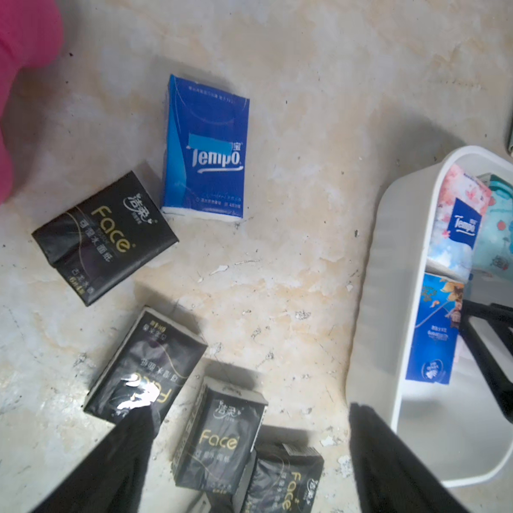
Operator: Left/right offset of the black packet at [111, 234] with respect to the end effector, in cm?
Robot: 8.1 centimetres to the left
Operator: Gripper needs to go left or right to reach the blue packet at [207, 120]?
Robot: left
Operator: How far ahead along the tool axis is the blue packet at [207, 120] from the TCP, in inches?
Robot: 5.0 inches
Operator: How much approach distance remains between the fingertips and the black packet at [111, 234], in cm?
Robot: 8.7 centimetres
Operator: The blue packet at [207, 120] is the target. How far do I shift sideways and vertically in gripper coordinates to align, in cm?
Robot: 3.0 centimetres to the left, 7.9 centimetres up
